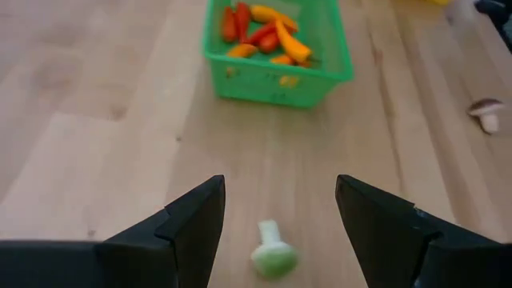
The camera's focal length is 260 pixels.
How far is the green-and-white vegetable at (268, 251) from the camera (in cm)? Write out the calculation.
True size ≈ 2.2 cm
Edges: (253, 262), (282, 242)
Size in the image = √((282 − 253)² + (262 − 242)²) = 35 px
Depth = focal length × true size / size in the image = 260 × 2.2 / 35 = 16.3 cm
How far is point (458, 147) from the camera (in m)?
0.259
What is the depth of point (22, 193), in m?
0.160
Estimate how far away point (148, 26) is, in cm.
25.1
